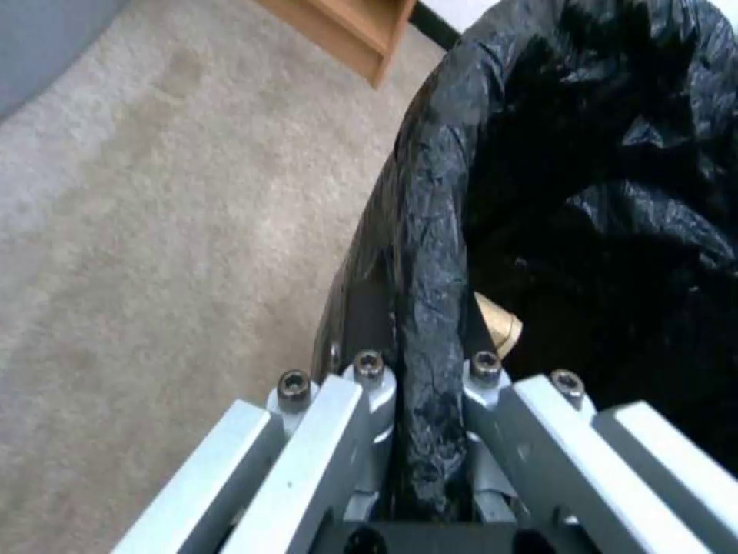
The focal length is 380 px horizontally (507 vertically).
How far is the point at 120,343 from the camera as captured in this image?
36.3 cm

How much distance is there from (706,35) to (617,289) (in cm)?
10.0

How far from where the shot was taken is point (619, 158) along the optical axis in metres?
0.184

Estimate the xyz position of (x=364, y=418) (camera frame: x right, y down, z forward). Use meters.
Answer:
(-0.001, 0.022, 0.080)

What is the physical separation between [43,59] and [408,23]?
0.810m

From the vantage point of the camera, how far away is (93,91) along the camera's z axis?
1.547ft

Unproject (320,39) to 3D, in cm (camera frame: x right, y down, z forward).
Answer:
(-9.8, -35.1, 74.5)

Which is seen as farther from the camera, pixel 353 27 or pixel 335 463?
pixel 353 27

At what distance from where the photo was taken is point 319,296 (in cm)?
49.5

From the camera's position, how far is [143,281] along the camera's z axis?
0.399m

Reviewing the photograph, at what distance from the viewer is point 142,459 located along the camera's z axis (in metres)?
0.332

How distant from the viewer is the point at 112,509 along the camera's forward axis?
0.308m

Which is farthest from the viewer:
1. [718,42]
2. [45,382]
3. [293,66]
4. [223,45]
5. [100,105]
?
[293,66]

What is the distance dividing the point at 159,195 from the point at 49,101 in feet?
0.485

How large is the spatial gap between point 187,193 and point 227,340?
0.160m

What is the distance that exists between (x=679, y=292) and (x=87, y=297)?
1.558 feet

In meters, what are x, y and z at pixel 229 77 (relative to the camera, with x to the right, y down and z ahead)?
(-0.222, -0.236, 0.595)

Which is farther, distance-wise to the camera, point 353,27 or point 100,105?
point 353,27

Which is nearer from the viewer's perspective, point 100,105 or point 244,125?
point 100,105

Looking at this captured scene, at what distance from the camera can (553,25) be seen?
14.2cm

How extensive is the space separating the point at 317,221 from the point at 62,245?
29.3 centimetres

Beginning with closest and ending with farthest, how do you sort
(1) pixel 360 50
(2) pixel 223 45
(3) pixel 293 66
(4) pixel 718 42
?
(4) pixel 718 42, (2) pixel 223 45, (3) pixel 293 66, (1) pixel 360 50

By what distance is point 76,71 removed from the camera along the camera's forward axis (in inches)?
18.58
